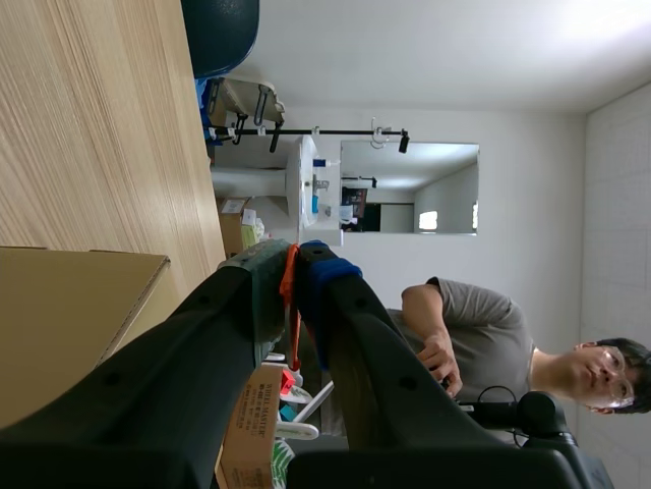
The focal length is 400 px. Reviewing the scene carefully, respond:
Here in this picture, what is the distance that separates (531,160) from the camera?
2.512m

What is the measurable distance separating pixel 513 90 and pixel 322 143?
1152 mm

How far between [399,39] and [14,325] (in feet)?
6.054

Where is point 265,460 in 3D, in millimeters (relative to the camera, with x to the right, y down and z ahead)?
(-106, 351, 633)

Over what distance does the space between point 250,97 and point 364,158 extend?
3.225ft

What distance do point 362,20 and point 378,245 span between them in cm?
138.4

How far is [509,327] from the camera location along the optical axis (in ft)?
3.366

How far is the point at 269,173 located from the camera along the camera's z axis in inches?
92.70

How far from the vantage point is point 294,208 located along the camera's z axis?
2287mm

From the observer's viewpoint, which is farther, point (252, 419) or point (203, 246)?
point (252, 419)

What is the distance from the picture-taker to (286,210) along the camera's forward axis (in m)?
2.400

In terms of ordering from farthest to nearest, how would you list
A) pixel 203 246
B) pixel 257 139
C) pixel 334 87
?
pixel 257 139, pixel 334 87, pixel 203 246

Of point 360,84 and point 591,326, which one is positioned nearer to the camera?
point 360,84

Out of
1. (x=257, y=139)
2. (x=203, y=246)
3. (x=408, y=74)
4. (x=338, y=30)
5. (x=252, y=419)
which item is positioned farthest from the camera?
(x=257, y=139)

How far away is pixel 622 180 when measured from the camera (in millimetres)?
2184

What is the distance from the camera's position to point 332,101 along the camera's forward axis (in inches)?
95.78

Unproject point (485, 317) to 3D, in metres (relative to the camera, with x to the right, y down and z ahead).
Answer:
(0.393, 0.191, 1.011)

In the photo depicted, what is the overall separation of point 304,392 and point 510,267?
7.019ft

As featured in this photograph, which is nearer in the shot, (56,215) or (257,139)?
(56,215)

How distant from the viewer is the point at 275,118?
2.249 m

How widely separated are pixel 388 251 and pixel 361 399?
2559 mm

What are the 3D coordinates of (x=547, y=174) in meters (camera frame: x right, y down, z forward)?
(1.377, -0.431, 2.513)

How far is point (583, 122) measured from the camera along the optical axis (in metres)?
2.476
